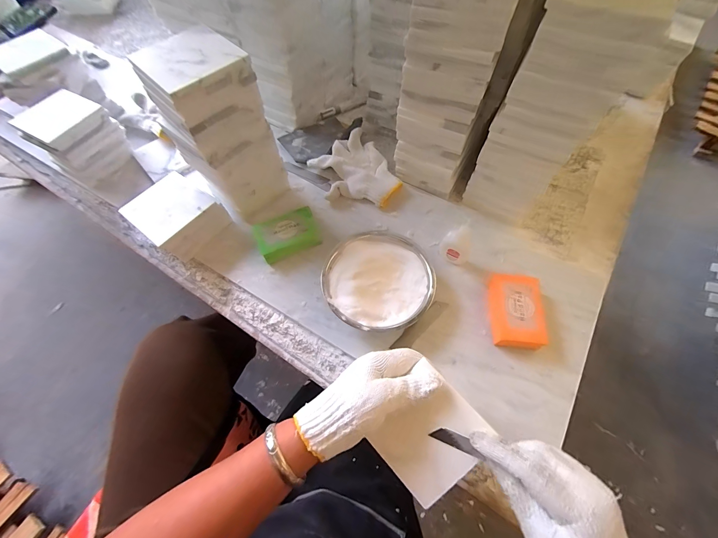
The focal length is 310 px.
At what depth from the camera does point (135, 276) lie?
1.452 metres

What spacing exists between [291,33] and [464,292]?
0.487 metres

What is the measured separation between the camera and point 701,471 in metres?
1.060

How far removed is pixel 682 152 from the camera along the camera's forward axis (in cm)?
176.2

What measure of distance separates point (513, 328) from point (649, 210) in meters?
1.571

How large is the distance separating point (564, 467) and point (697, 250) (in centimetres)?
165.1

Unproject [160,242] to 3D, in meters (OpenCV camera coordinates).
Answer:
(-0.275, -0.037, 0.430)

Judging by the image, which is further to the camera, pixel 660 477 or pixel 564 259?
pixel 660 477

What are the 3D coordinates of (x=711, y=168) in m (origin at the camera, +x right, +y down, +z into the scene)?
(1.922, -0.549, 1.693)

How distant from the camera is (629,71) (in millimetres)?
288

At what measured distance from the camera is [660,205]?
4.767ft

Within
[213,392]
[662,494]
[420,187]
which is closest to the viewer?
[213,392]

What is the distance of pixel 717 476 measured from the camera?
105.5 cm

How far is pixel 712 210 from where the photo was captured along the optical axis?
1.429 metres

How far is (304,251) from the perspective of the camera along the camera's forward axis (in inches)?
18.82

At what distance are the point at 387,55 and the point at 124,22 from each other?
2.662 feet

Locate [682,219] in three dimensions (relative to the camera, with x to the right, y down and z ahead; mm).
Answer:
(1435, -218, 1375)

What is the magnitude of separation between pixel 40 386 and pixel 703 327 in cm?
262.2

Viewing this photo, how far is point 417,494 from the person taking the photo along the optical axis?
0.301 metres

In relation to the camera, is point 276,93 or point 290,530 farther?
point 276,93

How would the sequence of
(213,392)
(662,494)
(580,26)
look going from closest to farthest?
(580,26) → (213,392) → (662,494)

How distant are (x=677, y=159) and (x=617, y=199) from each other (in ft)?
6.141

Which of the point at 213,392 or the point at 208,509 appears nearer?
the point at 208,509
